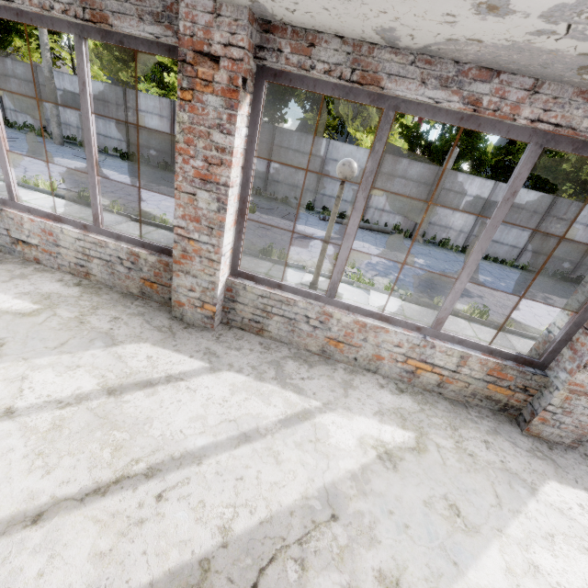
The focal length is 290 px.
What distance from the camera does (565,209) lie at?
15.0m

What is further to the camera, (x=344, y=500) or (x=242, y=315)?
(x=242, y=315)

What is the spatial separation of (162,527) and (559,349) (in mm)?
4131

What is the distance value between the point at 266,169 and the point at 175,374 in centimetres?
1622

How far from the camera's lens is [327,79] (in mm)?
2609

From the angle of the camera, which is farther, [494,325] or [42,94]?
[42,94]

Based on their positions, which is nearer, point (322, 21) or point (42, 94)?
point (322, 21)

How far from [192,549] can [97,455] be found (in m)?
1.01

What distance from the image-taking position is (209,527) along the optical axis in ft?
6.58

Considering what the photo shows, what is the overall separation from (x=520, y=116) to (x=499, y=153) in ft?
66.2

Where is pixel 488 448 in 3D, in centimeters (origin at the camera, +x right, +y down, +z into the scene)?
(207, 165, 313)

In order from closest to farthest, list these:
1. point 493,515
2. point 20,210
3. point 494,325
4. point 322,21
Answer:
point 322,21 → point 493,515 → point 20,210 → point 494,325

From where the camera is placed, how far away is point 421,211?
53.6ft

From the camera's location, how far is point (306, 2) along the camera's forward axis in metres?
1.98

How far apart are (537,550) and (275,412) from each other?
2.37m

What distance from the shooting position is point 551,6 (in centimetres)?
138

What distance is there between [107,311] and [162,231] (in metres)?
6.50

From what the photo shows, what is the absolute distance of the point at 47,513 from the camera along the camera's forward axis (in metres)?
1.89

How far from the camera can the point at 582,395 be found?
3.09 m

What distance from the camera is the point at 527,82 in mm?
2297

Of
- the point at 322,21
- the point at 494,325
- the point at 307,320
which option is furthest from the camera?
the point at 494,325

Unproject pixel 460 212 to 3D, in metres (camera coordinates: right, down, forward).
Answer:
(9.03, -4.40, 15.92)

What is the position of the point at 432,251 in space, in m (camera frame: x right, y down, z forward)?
(7.02, -2.17, 14.92)
